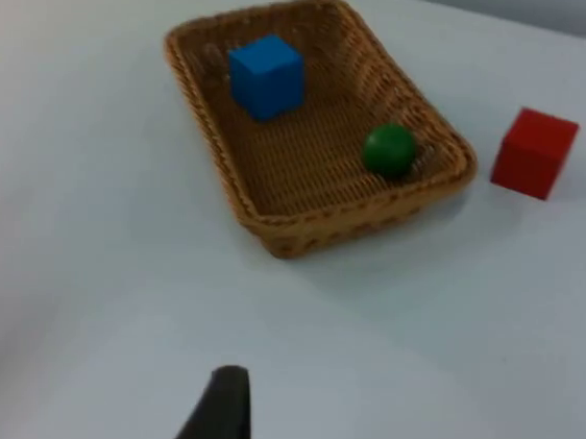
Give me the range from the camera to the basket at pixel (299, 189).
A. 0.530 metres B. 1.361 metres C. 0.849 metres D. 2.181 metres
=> A
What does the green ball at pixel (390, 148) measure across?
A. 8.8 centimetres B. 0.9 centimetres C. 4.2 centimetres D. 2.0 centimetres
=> C
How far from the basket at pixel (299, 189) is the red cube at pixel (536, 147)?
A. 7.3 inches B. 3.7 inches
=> A
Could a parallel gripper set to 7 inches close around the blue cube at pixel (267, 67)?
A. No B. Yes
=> B
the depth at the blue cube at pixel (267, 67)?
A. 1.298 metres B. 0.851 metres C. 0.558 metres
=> C
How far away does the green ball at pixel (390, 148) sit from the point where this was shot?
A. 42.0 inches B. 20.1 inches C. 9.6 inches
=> B
